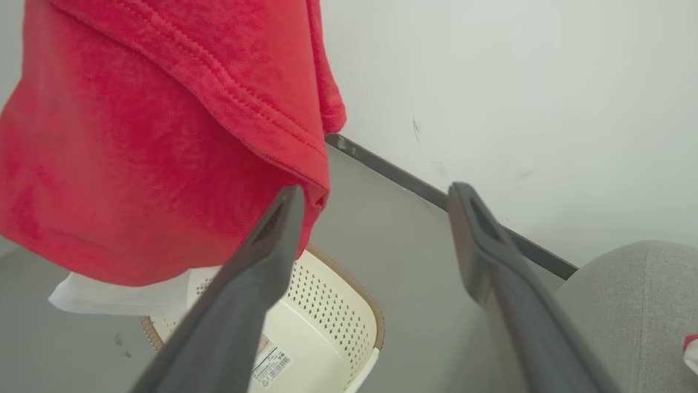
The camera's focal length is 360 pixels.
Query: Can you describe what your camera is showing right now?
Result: A red piece of fabric hangs above a cream plastic basket on a grey floor, next to a white wall, with a rounded grey upholstered object at the right and two gripper fingers in the foreground.
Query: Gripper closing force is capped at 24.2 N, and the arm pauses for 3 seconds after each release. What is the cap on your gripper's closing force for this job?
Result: My gripper's closing force is capped at 24.2 N.
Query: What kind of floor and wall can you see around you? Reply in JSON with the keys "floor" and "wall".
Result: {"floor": "plain grey floor", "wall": "white wall with a dark baseboard and a few scuff marks"}
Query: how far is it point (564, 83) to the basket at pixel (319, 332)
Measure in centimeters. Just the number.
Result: 63.0
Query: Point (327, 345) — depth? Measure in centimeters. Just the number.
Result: 64.1
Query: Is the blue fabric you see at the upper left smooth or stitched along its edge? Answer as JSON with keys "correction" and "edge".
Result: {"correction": "the fabric at the upper left is red, not blue", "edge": "stitched"}
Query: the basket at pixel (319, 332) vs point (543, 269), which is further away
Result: point (543, 269)
